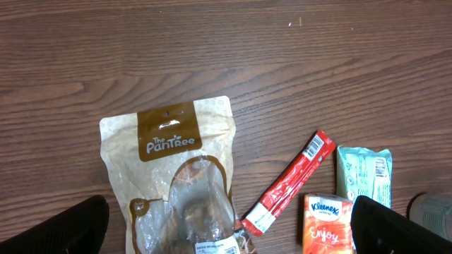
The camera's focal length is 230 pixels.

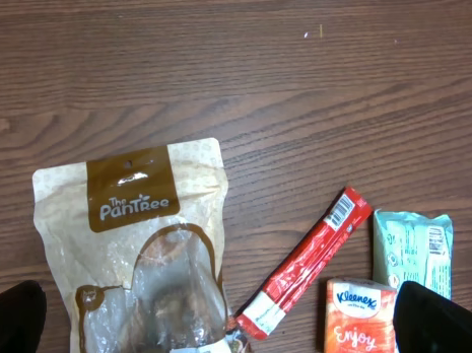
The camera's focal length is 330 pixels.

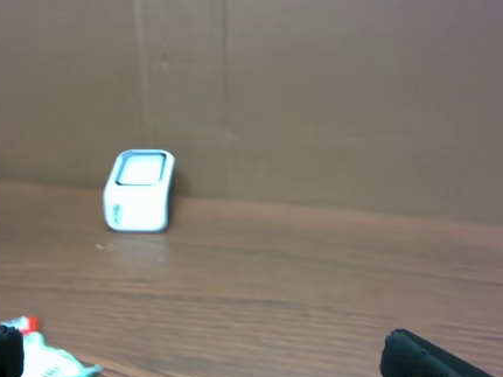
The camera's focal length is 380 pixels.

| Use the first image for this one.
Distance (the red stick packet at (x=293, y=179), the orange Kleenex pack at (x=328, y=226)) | 6 cm. |
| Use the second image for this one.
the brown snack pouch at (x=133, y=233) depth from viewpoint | 25 cm. |
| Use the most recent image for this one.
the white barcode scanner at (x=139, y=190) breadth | 10 cm. |
